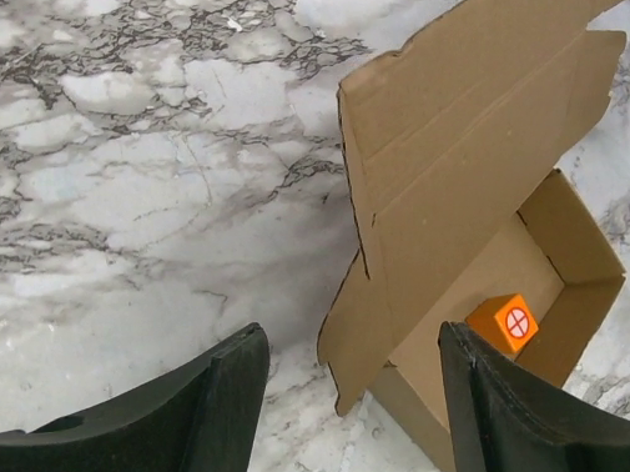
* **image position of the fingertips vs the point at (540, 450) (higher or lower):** higher
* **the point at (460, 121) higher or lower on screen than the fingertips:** higher
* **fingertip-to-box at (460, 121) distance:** 9.6 cm
